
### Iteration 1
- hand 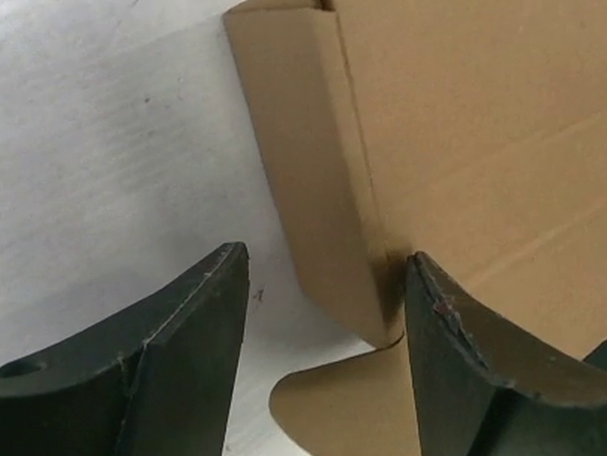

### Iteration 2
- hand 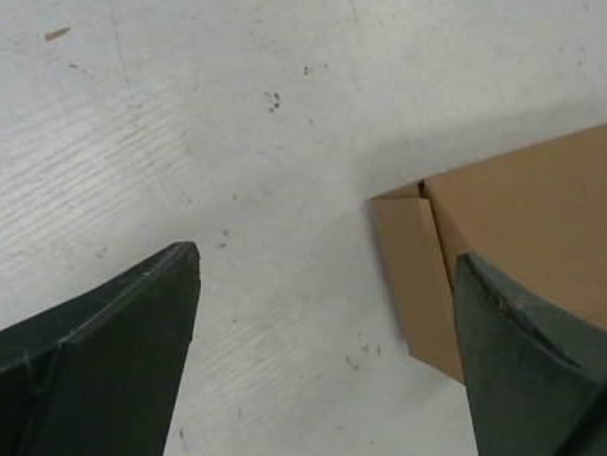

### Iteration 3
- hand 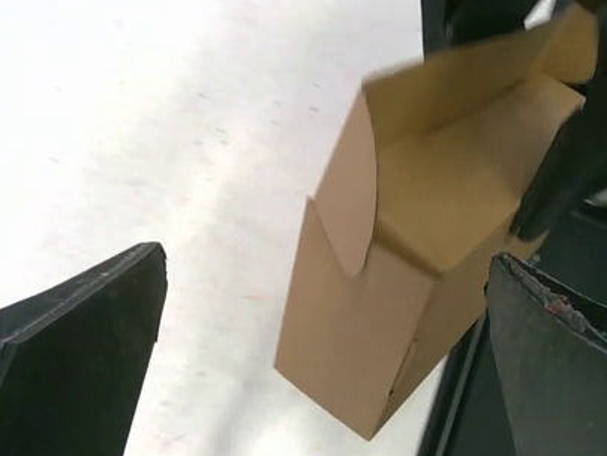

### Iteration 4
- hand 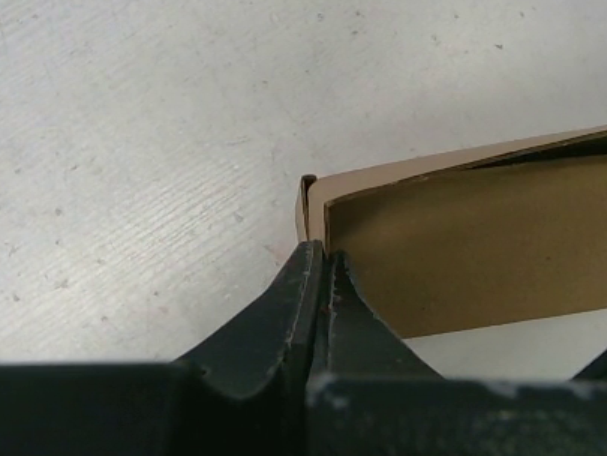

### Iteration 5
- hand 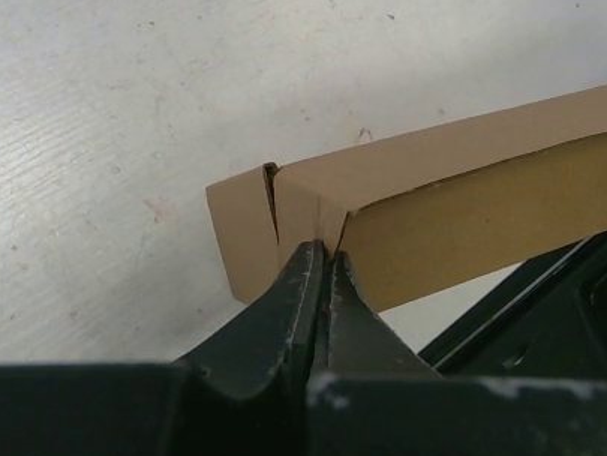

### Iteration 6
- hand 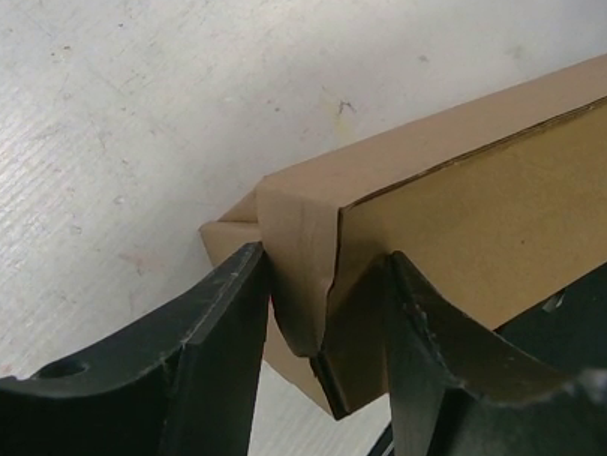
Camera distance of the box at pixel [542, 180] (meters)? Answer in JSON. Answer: {"value_m": 0.161}
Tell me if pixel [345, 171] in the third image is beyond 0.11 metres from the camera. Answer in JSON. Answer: {"value": true}
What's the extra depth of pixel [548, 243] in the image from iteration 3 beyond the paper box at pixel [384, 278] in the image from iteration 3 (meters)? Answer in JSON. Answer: {"value_m": 0.227}
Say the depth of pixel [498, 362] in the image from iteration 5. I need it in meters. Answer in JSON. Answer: {"value_m": 0.305}
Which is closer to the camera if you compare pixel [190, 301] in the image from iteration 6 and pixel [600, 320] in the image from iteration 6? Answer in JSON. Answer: {"value": "pixel [190, 301] in the image from iteration 6"}
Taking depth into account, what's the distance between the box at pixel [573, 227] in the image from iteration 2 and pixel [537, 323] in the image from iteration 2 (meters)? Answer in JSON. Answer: {"value_m": 0.198}
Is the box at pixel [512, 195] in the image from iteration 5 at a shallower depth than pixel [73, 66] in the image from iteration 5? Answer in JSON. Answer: {"value": true}
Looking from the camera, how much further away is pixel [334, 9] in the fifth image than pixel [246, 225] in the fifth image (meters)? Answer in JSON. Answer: {"value_m": 0.064}
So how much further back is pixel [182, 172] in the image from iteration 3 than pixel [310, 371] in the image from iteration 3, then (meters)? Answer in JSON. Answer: {"value_m": 0.146}
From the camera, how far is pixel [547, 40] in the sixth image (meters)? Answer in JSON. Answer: {"value_m": 0.282}
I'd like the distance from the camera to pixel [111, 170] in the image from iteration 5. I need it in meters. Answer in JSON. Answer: {"value_m": 0.242}
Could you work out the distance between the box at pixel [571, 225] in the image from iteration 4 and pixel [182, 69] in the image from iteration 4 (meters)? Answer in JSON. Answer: {"value_m": 0.181}
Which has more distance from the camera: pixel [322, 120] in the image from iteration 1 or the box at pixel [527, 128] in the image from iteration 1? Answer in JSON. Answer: {"value": "box at pixel [527, 128] in the image from iteration 1"}
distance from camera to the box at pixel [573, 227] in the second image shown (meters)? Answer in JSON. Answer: {"value_m": 0.268}
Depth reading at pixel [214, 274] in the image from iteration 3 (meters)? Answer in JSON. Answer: {"value_m": 0.370}
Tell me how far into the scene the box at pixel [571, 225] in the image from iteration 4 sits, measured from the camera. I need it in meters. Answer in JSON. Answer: {"value_m": 0.169}
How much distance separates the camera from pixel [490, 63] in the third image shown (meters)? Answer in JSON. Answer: {"value_m": 0.217}
